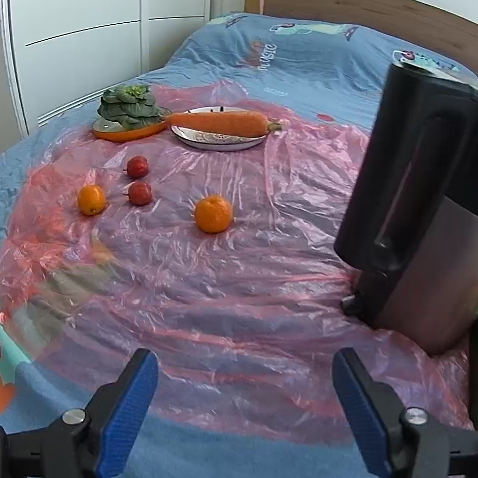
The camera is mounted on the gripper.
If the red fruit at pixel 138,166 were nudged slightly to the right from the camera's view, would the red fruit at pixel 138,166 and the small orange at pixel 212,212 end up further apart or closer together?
Closer together
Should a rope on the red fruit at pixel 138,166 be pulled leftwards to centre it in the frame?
No
